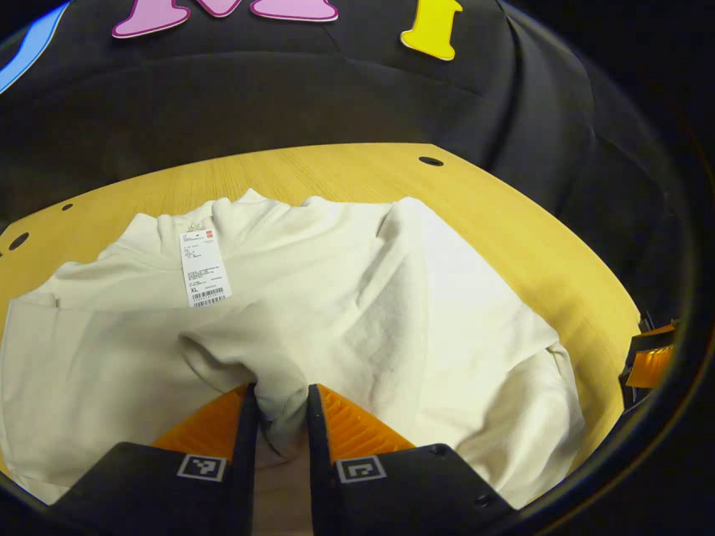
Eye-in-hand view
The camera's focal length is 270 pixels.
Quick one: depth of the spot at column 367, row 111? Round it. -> That's 45 centimeters.
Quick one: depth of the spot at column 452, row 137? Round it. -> The spot at column 452, row 137 sits about 56 centimeters away.
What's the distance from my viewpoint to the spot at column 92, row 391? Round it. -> Roughly 9 centimeters from the viewpoint.
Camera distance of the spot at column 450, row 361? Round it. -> About 16 centimeters from the camera.
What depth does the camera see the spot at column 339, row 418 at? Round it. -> It's 10 centimeters away.
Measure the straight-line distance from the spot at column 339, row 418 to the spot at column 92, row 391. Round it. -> Approximately 16 centimeters.
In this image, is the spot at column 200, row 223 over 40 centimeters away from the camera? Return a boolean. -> False
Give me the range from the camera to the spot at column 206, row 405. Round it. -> 9 centimeters or so.
